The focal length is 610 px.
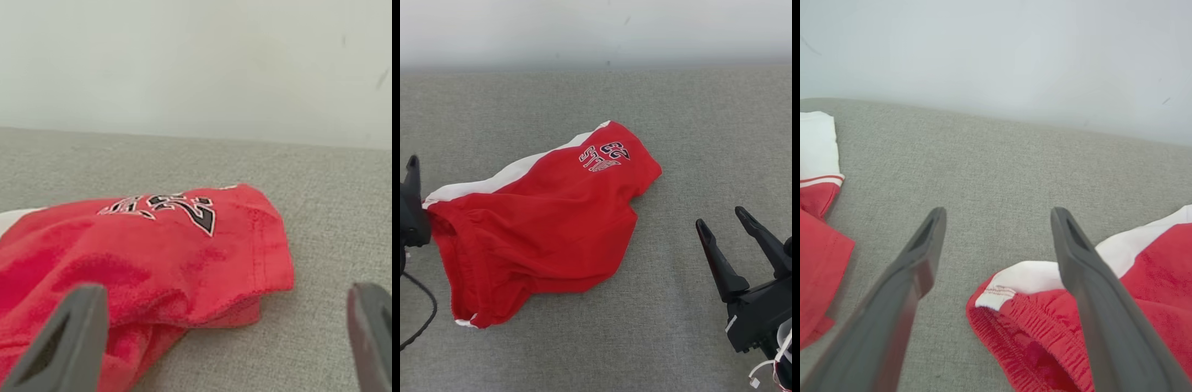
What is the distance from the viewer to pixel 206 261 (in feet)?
0.854

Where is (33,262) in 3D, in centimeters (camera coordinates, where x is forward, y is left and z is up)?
(23.5, 6.2, -2.6)

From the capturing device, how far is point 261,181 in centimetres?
38.3

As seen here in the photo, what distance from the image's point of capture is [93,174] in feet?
1.390

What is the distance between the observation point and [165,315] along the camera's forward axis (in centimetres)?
23.7

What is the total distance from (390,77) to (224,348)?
33.7 cm

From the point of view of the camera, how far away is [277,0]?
0.511 meters

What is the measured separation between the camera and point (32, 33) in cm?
61.5

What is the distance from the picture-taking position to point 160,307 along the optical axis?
9.35 inches

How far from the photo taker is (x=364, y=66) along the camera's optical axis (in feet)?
1.684

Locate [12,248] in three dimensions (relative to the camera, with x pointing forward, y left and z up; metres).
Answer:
(0.246, 0.074, -0.022)

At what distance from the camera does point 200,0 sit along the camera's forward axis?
0.534 m

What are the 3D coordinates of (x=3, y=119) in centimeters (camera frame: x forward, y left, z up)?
(69.0, 21.3, 8.3)

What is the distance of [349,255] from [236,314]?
0.078 m

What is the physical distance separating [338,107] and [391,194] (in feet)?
0.676
